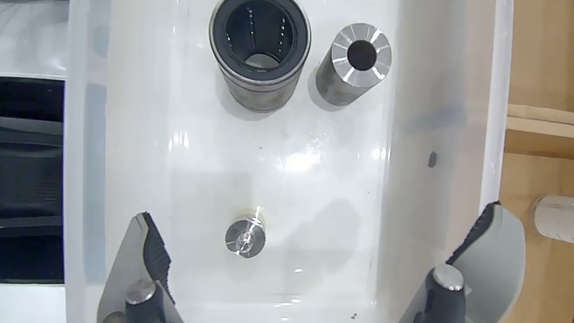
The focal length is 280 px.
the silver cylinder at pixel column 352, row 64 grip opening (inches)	1.5
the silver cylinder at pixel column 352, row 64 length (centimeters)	5.7
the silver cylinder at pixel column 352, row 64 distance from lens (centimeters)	17.4
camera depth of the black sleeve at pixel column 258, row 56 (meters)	0.196
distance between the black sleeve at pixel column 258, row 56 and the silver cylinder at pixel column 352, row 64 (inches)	2.7
